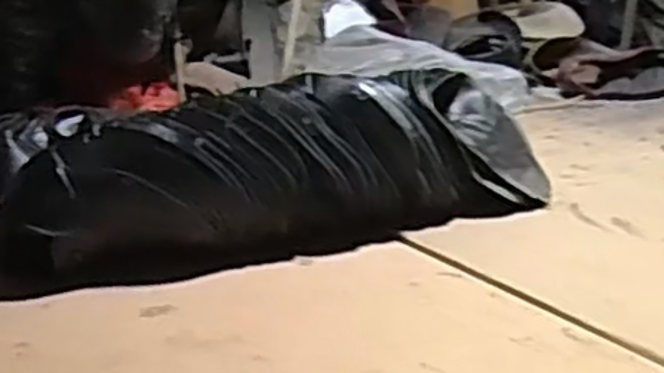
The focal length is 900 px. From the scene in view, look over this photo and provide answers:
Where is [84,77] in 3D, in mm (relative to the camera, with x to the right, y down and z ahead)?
(-645, -284, 2271)

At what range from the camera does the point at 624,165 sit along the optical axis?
1438 mm

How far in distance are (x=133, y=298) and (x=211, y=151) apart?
20.4 centimetres

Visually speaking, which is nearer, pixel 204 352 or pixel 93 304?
pixel 204 352

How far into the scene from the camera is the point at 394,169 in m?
1.159

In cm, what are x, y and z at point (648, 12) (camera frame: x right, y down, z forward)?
(86.4, -48.4, 258.6)

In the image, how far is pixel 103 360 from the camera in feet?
3.013

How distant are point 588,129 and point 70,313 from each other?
97.1cm

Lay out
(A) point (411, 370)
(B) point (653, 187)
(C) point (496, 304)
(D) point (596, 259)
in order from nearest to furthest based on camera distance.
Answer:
(A) point (411, 370) → (C) point (496, 304) → (D) point (596, 259) → (B) point (653, 187)

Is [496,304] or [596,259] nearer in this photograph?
[496,304]

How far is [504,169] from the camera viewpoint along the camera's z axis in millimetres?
1237

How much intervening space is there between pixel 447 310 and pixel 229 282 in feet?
0.874

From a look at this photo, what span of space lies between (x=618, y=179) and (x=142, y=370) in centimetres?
79.0

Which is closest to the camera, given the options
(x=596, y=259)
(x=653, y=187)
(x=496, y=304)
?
(x=496, y=304)

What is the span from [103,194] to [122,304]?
5.29 inches

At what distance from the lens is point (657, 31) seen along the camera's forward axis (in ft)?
8.449

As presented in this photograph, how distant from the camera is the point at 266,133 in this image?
112.4 centimetres

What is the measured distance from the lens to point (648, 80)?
71.30 inches

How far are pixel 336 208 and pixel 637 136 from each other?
657 millimetres

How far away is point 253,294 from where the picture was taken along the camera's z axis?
105.7cm

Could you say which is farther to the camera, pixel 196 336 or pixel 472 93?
pixel 472 93

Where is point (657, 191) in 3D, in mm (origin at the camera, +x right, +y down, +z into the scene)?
(449, 5, 1320)

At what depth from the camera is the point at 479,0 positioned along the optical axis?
2245 mm
